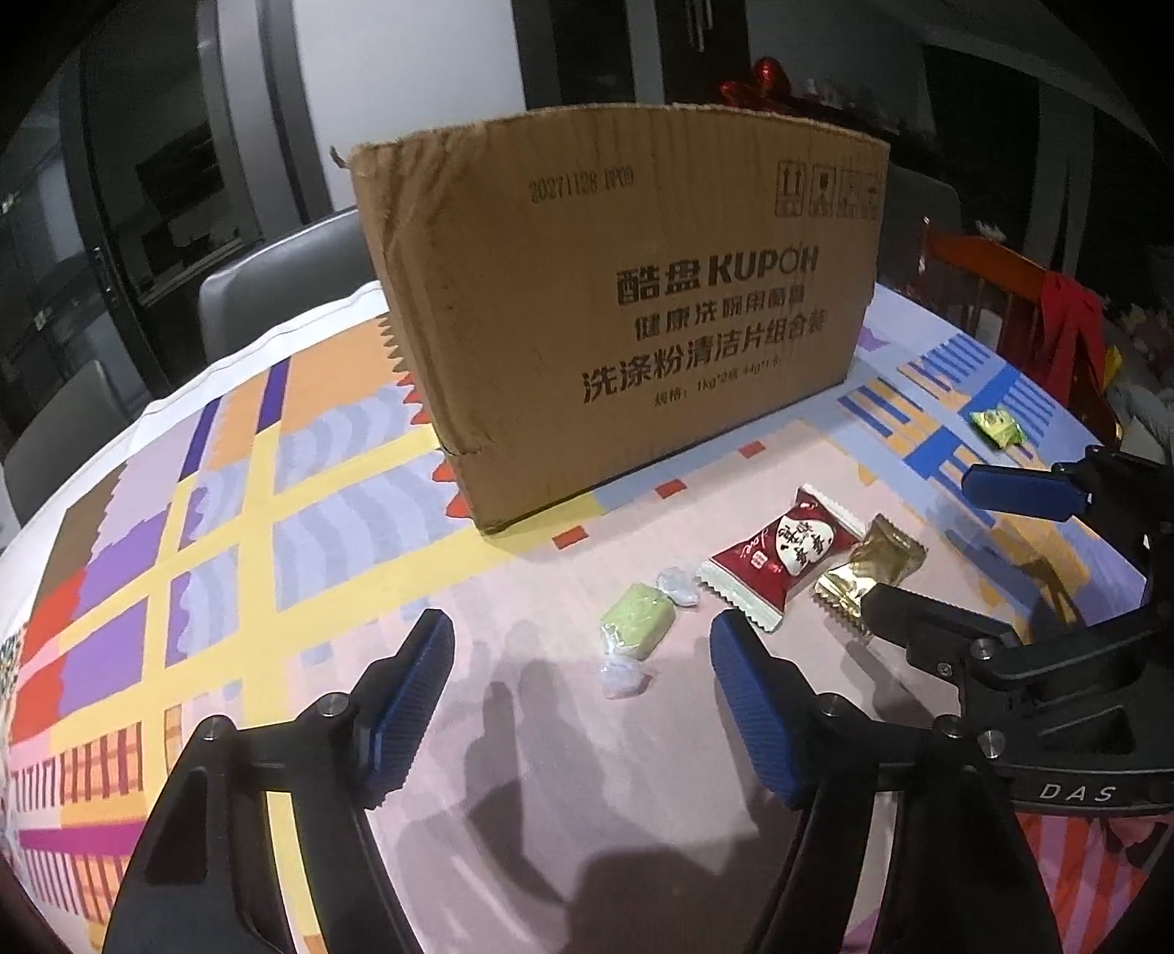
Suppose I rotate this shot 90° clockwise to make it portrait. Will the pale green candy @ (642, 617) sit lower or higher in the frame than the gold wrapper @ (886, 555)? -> Higher
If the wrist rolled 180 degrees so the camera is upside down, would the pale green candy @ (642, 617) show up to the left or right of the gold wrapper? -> Right
